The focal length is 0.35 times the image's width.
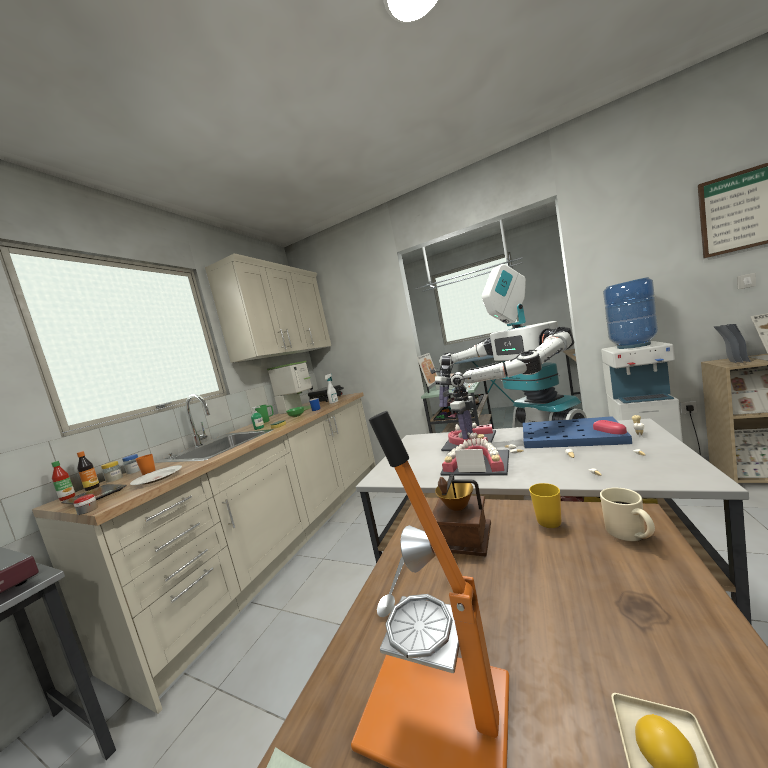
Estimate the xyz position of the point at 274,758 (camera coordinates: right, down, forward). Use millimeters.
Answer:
(-161, 549, 439)

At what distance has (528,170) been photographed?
7.403 feet

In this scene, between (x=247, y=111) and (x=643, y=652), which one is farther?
(x=247, y=111)

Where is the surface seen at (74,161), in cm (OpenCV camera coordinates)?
(-163.4, -117.5, 158.0)

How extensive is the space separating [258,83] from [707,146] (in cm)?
264.1

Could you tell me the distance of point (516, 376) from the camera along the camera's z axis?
1.627 meters

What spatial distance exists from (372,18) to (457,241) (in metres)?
3.397

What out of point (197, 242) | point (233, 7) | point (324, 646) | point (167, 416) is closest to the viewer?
point (233, 7)

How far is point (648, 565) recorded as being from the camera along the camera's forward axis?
0.627 meters

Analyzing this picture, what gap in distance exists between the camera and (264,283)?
2.484 meters

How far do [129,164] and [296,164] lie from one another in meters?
0.924

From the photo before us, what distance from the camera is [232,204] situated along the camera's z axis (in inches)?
89.16

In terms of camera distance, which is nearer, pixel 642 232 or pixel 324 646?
pixel 324 646

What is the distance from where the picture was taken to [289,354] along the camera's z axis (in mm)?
3107

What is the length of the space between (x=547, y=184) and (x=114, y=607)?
3.489m

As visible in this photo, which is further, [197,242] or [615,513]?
[197,242]

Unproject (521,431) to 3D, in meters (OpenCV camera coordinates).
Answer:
(0.664, 0.229, 1.446)

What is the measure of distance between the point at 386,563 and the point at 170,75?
2.037 m

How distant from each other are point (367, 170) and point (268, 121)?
802 mm

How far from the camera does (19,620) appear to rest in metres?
1.295

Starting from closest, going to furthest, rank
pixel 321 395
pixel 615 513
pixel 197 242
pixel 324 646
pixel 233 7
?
pixel 615 513 → pixel 233 7 → pixel 324 646 → pixel 197 242 → pixel 321 395

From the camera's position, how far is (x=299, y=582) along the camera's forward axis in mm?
1860

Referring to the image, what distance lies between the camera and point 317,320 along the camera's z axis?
3082 millimetres
